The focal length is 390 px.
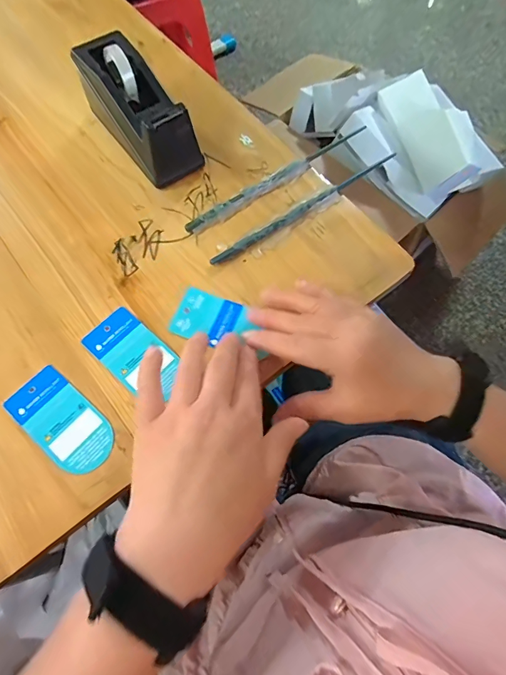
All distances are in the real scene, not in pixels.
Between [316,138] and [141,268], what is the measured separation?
0.818 m

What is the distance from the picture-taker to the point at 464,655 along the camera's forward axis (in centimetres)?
19.3

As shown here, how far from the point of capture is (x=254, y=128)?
1.425 ft

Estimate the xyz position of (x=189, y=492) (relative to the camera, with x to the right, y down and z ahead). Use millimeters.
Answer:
(-35, 86, 214)

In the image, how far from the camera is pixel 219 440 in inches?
9.33

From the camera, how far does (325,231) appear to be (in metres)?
0.380

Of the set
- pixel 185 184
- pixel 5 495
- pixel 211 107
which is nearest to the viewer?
pixel 5 495

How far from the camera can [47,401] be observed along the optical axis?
12.29 inches

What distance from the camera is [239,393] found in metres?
0.267

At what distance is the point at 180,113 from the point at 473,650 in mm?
434

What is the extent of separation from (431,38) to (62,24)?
6.428ft

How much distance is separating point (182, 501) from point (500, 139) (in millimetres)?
1861

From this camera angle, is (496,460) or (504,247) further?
(504,247)

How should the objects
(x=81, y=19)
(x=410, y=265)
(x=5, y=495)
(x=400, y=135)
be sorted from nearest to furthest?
(x=5, y=495)
(x=410, y=265)
(x=81, y=19)
(x=400, y=135)

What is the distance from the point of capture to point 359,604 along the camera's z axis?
0.239m

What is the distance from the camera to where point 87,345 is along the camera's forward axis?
0.330 metres

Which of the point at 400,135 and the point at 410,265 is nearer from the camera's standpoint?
the point at 410,265

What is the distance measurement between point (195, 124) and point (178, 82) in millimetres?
75

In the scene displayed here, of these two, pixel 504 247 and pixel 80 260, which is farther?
pixel 504 247

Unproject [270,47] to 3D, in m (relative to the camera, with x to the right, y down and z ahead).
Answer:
(0.075, -1.219, 1.621)

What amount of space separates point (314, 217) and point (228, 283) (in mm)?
113

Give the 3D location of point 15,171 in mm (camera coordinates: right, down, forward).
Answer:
(-251, -176, 407)

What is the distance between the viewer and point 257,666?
25.5 centimetres
